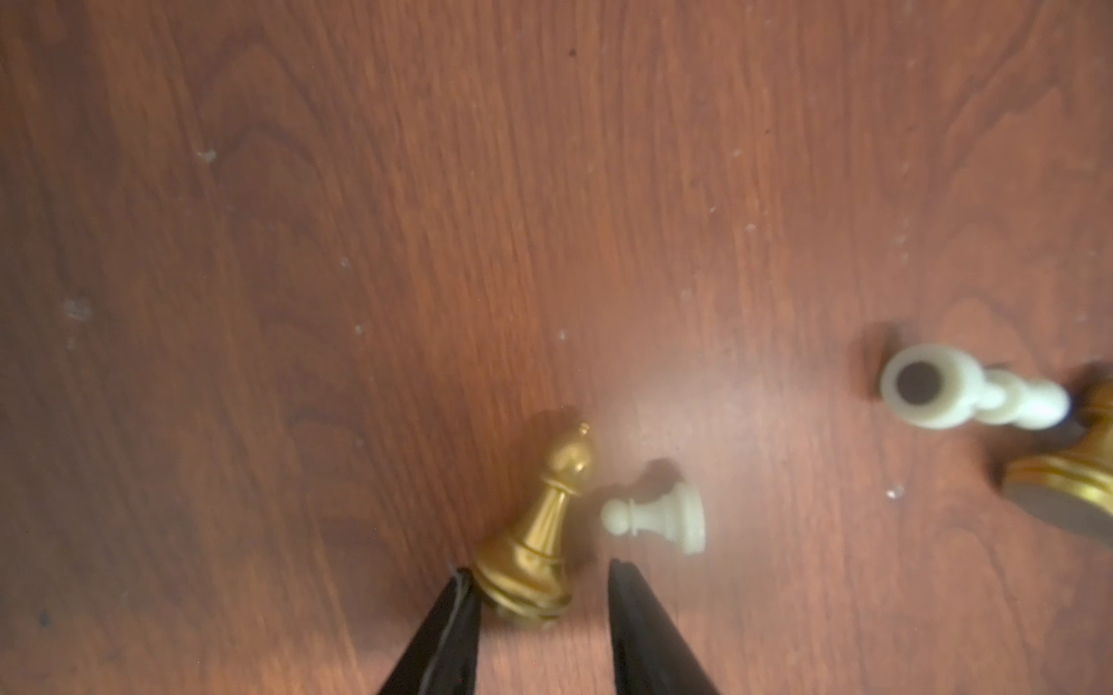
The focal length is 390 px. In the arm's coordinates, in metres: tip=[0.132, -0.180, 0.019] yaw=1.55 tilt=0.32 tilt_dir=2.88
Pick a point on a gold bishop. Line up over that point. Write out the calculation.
Gold bishop: pixel (542, 529)
Going straight down, the gripper lands at: (550, 571)
Offset right in the picture ~ -0.002 m
Offset up in the picture ~ 0.010 m
Picture right, in the arm's axes = (cos(yaw), sin(yaw)) = (cos(1.55), sin(1.55)) = (0.021, 1.000)
Picture up, in the arm's axes = (-sin(yaw), cos(yaw)) = (-1.000, 0.021)
Move = offset right * picture right + offset up * picture up = -0.002 * (0.021, 1.000) + 0.010 * (-1.000, 0.021) = (-0.010, -0.002) m
Target = tip + move = (0.132, -0.180) + (-0.010, -0.002) = (0.122, -0.182) m
Distance to move = sqrt((-0.010)**2 + (-0.002)**2) = 0.010 m
Lined up already (within 0.02 m)? 0.010 < 0.02, so yes
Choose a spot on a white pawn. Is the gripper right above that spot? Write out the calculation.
White pawn: pixel (659, 517)
Going straight down, the gripper lands at: (550, 571)
Offset right in the picture ~ 0.029 m
Offset up in the picture ~ 0.009 m
Picture right, in the arm's axes = (cos(yaw), sin(yaw)) = (cos(1.55), sin(1.55)) = (0.021, 1.000)
Picture up, in the arm's axes = (-sin(yaw), cos(yaw)) = (-1.000, 0.021)
Move = offset right * picture right + offset up * picture up = 0.029 * (0.021, 1.000) + 0.009 * (-1.000, 0.021) = (-0.008, 0.029) m
Target = tip + move = (0.132, -0.180) + (-0.008, 0.029) = (0.124, -0.151) m
Distance to move = sqrt((-0.008)**2 + 0.029**2) = 0.030 m
Lined up (within 0.02 m)? 0.030 >= 0.02, so no
